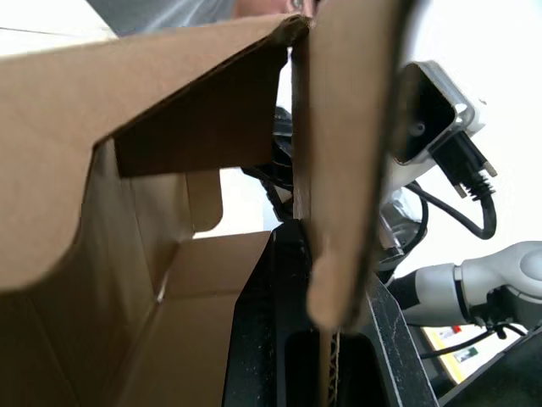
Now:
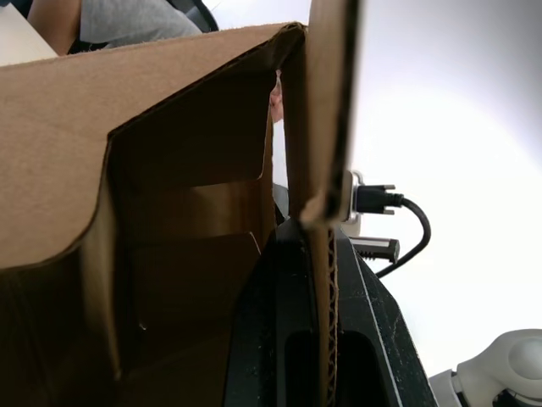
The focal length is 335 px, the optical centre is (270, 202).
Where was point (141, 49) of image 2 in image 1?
on the gripper
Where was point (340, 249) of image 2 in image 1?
on the gripper
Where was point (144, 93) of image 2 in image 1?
on the gripper
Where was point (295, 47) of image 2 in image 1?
on the gripper
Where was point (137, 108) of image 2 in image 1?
on the gripper
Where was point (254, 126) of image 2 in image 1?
on the gripper
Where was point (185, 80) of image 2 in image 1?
on the gripper
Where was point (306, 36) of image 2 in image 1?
on the gripper
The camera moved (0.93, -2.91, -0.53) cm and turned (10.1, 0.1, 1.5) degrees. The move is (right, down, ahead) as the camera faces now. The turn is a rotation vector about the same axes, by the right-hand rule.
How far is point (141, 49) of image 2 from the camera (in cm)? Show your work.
Same point in image 1: it moves with the camera, so can't triangulate
Depth: about 5.6 cm
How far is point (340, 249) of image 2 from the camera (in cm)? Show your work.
Same point in image 1: it moves with the camera, so can't triangulate
Depth: about 7.4 cm
